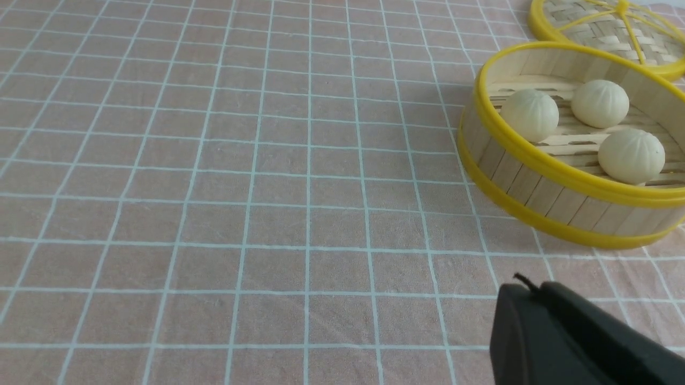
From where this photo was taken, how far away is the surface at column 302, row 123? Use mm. about 473 mm
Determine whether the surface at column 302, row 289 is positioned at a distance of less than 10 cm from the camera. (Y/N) N
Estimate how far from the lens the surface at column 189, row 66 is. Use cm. about 51.5 cm
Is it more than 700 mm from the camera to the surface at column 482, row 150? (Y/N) N
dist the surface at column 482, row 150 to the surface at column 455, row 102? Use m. about 0.116 m
